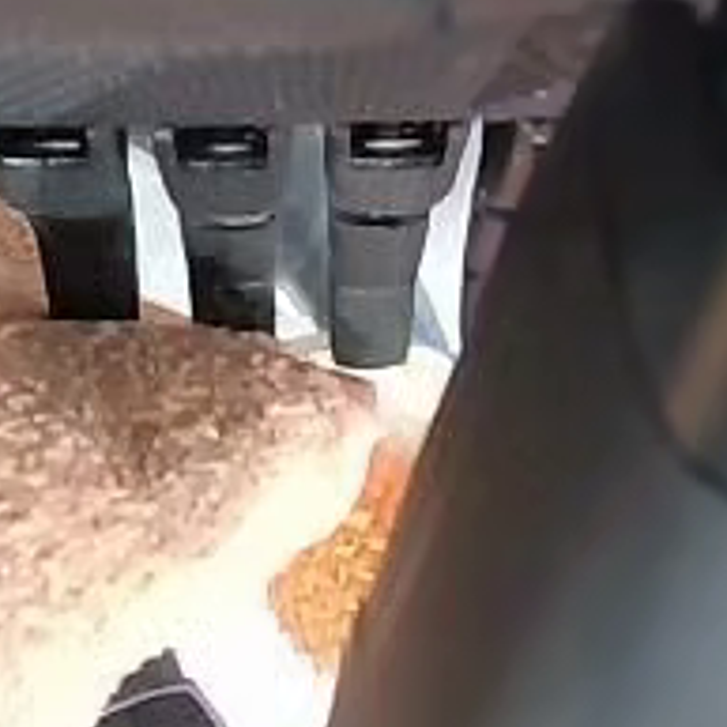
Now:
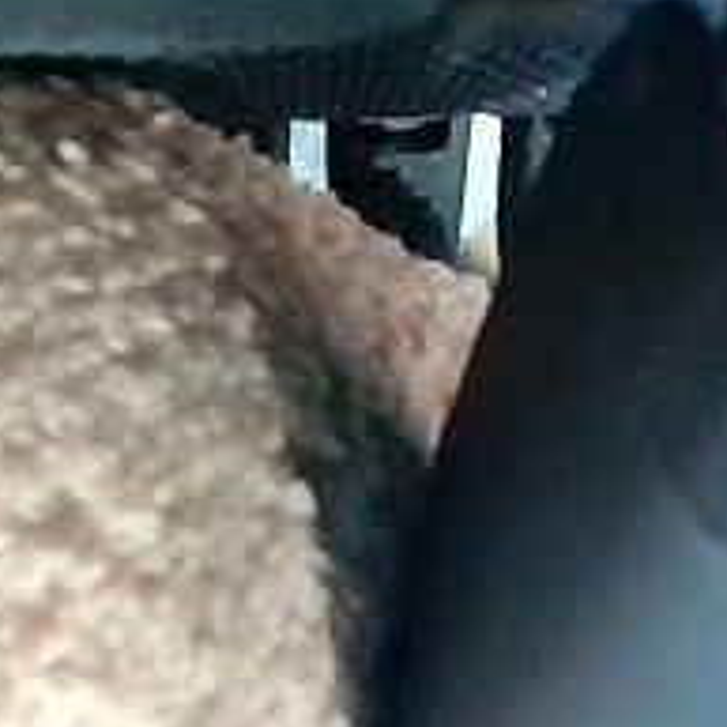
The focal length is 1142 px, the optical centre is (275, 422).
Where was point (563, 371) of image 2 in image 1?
on the gripper
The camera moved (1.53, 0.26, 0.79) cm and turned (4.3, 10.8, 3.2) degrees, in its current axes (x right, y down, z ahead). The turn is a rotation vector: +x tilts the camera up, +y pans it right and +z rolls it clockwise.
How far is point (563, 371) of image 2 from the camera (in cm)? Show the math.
Match in image 1: it moves with the camera, so can't triangulate
Depth by eye ≈ 6.1 cm
